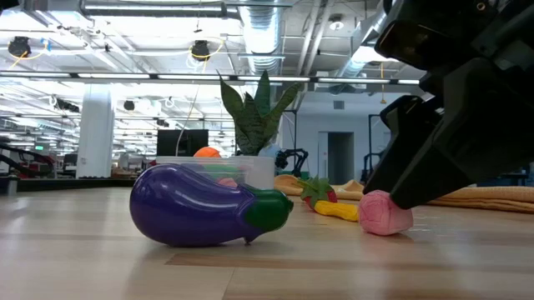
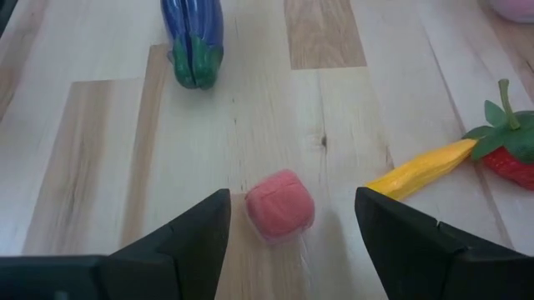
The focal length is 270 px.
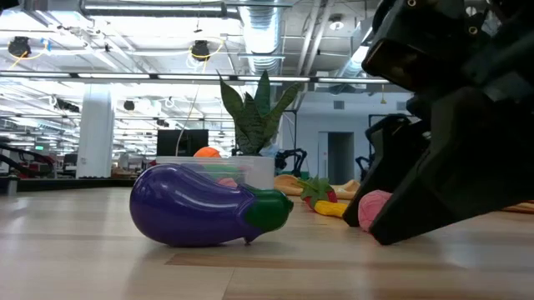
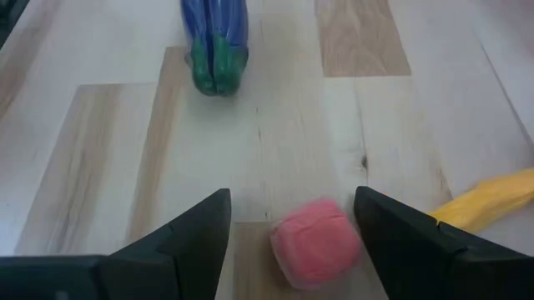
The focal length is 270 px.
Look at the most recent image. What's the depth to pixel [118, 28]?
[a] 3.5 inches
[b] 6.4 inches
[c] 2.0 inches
b
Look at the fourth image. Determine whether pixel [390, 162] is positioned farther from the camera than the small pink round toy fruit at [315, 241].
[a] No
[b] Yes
b
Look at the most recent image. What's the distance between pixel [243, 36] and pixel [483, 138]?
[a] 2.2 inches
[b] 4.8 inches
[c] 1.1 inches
b
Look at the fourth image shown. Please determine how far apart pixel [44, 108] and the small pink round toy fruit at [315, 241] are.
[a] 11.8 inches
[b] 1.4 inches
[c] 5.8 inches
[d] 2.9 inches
c
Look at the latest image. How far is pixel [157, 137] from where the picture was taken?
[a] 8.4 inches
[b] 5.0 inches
b
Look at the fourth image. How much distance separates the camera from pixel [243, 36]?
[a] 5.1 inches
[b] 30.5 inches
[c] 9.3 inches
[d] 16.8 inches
a
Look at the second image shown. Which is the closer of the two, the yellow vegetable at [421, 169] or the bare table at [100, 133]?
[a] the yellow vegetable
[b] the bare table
a
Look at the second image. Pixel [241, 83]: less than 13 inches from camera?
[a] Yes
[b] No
a
